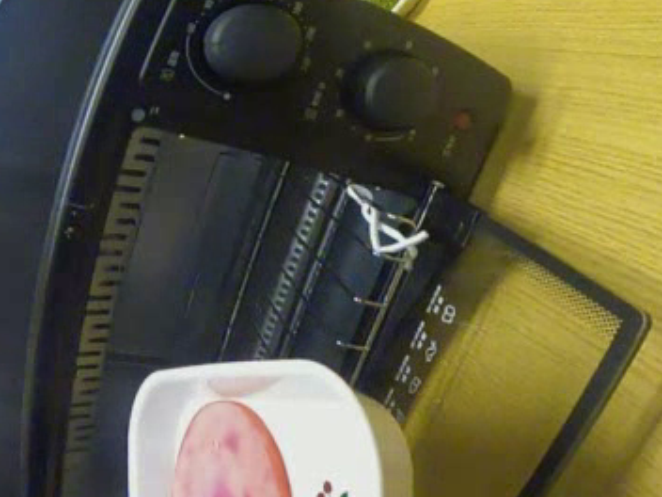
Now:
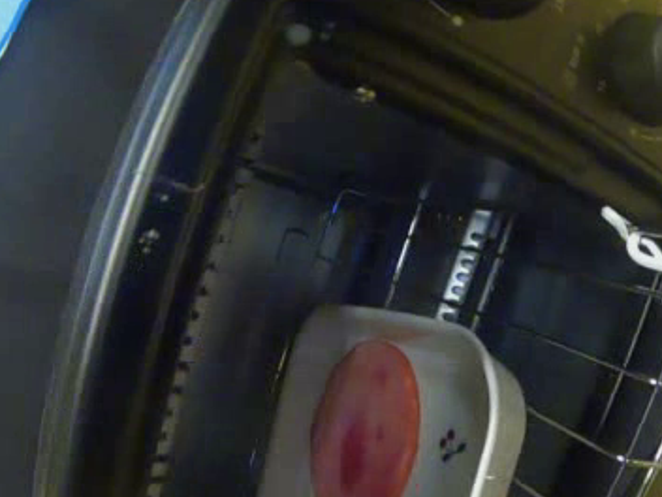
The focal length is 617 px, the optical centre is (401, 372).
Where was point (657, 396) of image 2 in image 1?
[389, 306]
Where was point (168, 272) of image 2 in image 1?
[77, 254]
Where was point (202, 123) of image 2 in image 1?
[91, 173]
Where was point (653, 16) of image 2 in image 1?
[392, 53]
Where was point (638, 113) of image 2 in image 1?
[373, 126]
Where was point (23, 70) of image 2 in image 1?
[19, 12]
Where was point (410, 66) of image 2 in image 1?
[204, 124]
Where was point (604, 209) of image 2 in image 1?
[354, 187]
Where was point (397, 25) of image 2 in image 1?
[191, 106]
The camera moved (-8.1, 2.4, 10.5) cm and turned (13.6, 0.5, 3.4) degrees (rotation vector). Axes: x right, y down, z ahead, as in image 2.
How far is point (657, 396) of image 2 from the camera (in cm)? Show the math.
In image 1: (389, 306)
Lens distortion: too large to triangulate
Depth by eye ≈ 16.6 cm
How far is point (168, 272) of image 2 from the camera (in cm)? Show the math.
In image 1: (77, 254)
Lens distortion: too large to triangulate
Depth by eye ≈ 10.7 cm
